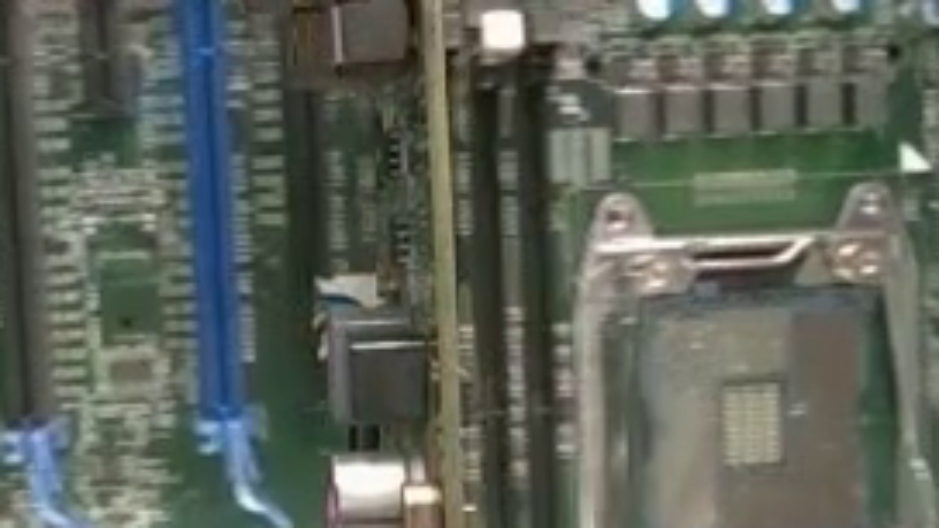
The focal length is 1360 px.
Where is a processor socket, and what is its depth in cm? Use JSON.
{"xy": [750, 377], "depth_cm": 29.6}
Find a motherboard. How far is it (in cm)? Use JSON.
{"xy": [53, 274], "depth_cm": 28.8}
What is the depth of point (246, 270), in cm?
28.8
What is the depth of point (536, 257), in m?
0.291
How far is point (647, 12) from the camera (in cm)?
28.1
